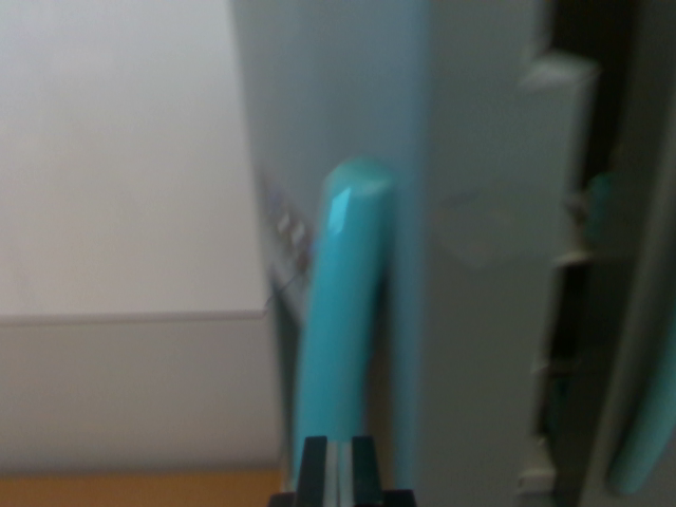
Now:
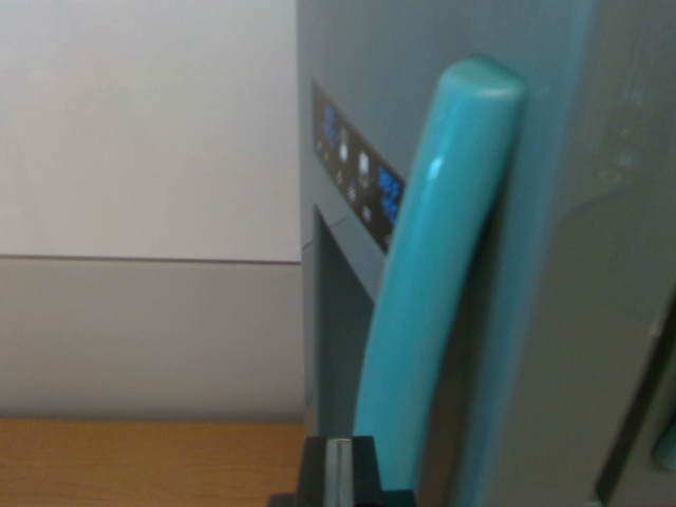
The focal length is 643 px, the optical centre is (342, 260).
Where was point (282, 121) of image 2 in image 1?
[246, 188]
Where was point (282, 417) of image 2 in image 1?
[263, 468]
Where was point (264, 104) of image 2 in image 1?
[228, 173]
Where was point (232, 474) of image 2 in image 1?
out of view
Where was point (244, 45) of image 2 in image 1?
[206, 123]
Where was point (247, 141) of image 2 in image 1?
[214, 207]
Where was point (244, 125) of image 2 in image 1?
[210, 193]
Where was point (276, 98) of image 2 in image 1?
[238, 168]
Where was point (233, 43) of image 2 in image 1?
[197, 121]
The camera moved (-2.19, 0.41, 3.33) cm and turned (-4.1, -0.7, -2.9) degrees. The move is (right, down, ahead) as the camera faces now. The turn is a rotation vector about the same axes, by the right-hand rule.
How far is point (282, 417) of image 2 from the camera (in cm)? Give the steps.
Same point in image 1: (263, 468)
Lens distortion: small
Without the rotation = (263, 468) rotated by (4.1, 0.7, 2.9) degrees = (263, 414)
Parallax in x = 263 - 282 = -19 px
Pixels from centre = 263 - 342 = -79 px
Depth = (focal length * move right - pixels from centre * move ahead) / parallax = (643 * (-2.19) - (-79) * 3.33) / (-19) = (-1408.17 - (-263.07)) / (-19) = -1145.1 / (-19) = 60.3 cm
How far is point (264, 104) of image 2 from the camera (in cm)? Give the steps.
Same point in image 1: (228, 173)
Lens distortion: small
Without the rotation = (228, 173) rotated by (4.1, 0.7, 2.9) degrees = (240, 120)
Parallax in x = 240 - 264 = -24 px
Pixels from centre = 240 - 342 = -102 px
Depth = (focal length * move right - pixels from centre * move ahead) / parallax = (643 * (-2.19) - (-102) * 3.33) / (-24) = (-1408.17 - (-339.66)) / (-24) = -1068.51 / (-24) = 44.5 cm
